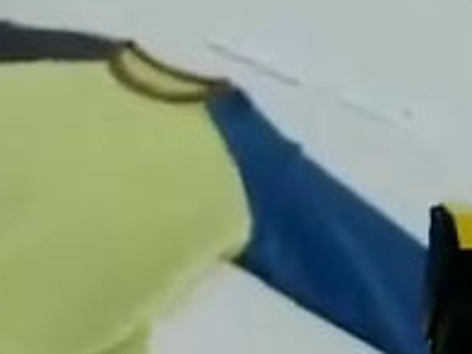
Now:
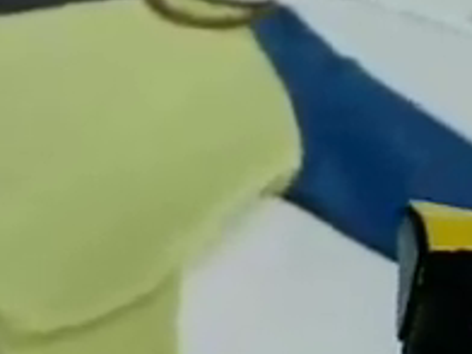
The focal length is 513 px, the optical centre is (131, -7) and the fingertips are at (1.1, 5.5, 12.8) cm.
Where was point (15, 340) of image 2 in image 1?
out of view
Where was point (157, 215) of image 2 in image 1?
[125, 274]
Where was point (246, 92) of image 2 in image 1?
[202, 167]
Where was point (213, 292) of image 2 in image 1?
[178, 345]
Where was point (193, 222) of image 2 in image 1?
[158, 282]
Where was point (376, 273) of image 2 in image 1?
[323, 335]
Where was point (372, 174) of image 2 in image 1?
[314, 250]
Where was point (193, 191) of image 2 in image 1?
[157, 254]
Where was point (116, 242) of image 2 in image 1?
[92, 296]
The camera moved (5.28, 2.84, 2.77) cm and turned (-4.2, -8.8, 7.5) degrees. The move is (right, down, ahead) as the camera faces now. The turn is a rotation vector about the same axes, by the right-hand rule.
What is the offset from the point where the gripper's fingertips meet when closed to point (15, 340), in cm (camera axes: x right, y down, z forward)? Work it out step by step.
In image 1: out of view, so can't triangulate
Depth by eye ~ 21.2 cm
Right of the camera ~ -5.9 cm
Down from the camera ~ 17.6 cm
Offset = (right, down, depth) - fingertips = (-5.9, 17.6, 21.2) - (1.1, 5.5, 12.8) = (-7.0, 12.1, 8.4) cm
Would closing now pinch that exact spot? no
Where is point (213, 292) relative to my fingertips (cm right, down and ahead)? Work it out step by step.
In image 1: (178, 345)
Lens distortion: too large to triangulate
Depth by eye ~ 24.5 cm
Right of the camera ~ 4.5 cm
Down from the camera ~ 16.4 cm
Offset = (right, down, depth) - fingertips = (4.5, 16.4, 24.5) - (1.1, 5.5, 12.8) = (3.4, 10.9, 11.7) cm
Would closing now pinch that exact spot? no
